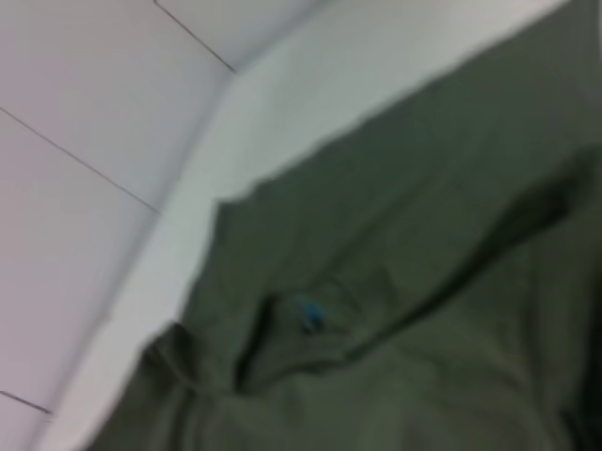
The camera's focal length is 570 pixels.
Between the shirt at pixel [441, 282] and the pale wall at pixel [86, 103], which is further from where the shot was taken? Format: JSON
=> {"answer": "pale wall"}
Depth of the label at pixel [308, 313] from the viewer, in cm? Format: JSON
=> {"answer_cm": 50}
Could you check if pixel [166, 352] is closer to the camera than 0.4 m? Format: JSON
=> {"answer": false}
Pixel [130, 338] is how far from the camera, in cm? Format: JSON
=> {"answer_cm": 78}
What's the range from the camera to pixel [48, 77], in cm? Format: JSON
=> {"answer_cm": 95}
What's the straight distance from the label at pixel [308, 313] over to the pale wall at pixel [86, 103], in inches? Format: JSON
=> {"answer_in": 27}
